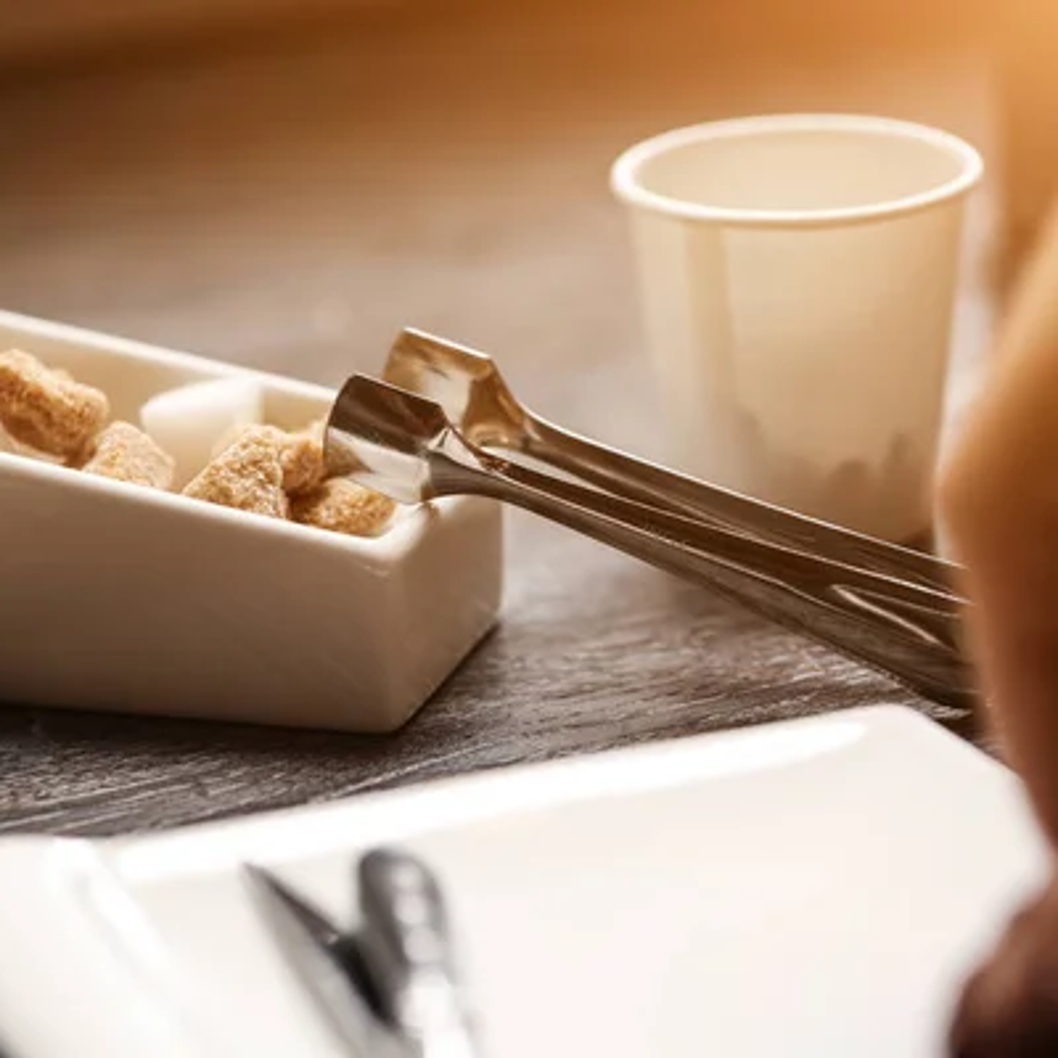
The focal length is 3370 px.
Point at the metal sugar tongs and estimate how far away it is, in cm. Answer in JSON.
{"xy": [649, 511], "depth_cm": 57.8}
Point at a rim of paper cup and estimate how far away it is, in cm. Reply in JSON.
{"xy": [792, 215], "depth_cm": 61.0}
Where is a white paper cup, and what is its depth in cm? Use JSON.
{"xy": [802, 305], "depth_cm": 61.5}
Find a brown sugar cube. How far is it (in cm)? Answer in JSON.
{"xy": [43, 403], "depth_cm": 59.9}
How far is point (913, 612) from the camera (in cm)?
56.1
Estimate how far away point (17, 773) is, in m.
0.564
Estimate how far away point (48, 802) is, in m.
0.555
